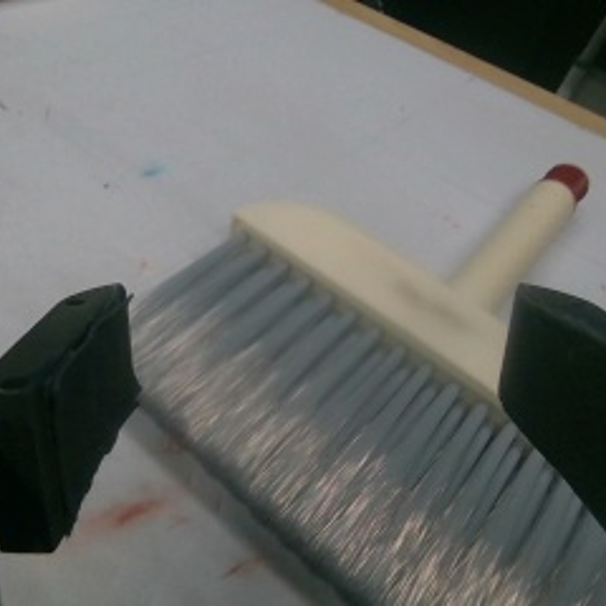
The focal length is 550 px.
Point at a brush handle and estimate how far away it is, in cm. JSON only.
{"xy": [488, 276], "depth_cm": 20.9}
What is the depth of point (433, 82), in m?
0.373
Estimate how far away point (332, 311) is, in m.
0.180
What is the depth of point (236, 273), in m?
0.182
